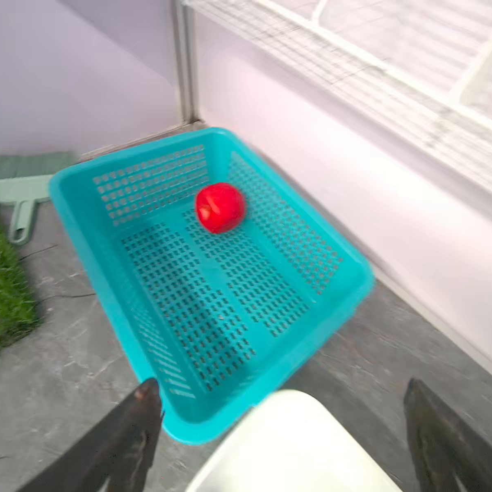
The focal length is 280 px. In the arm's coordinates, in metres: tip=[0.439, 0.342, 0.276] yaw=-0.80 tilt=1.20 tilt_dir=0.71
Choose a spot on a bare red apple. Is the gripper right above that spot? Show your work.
Bare red apple: at (220, 207)
Going straight down, the gripper lands at: (242, 466)
Error right in the image ≈ -0.063 m
Error up in the image ≈ 0.285 m
Image right, in the arm's axes = (cos(yaw), sin(yaw)) = (cos(-0.80), sin(-0.80)) = (0.697, -0.717)
Image up, in the arm's axes = (-sin(yaw), cos(yaw)) = (0.717, 0.697)
Move = error right × image right + error up × image up = -0.063 × (0.697, -0.717) + 0.285 × (0.717, 0.697) = (0.160, 0.244) m
Target = tip + move = (0.439, 0.342) + (0.160, 0.244) = (0.599, 0.586) m
Length of the move = √(0.160² + 0.244²) = 0.292 m
Lined up (within 0.02 m)? 0.292 ≥ 0.02, so no
